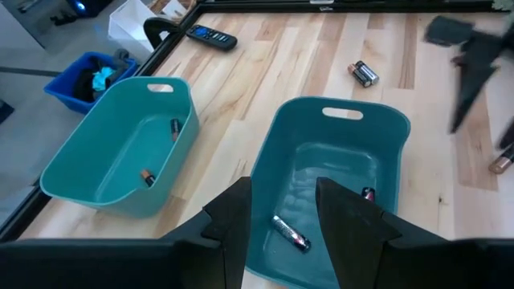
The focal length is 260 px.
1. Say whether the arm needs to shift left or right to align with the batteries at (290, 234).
right
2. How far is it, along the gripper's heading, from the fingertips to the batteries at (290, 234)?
14.5 cm
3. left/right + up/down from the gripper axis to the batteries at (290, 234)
2.4 cm to the right / 13.6 cm down
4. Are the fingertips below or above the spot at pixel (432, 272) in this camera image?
above
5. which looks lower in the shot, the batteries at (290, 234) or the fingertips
the batteries at (290, 234)
